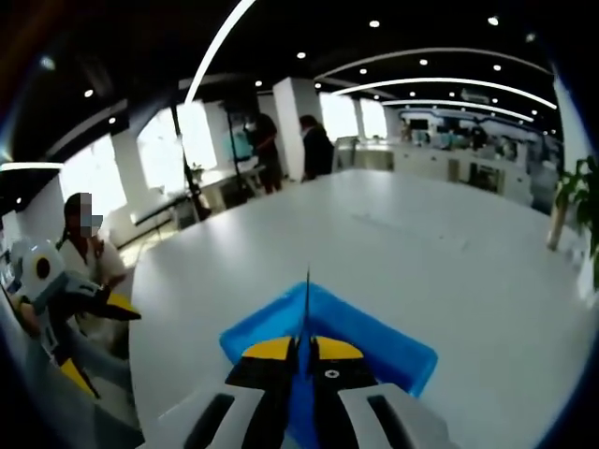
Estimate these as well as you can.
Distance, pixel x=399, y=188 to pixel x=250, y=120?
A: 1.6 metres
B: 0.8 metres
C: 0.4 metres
A
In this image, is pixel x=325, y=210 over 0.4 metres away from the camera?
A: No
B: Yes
B
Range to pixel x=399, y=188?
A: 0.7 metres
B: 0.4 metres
A
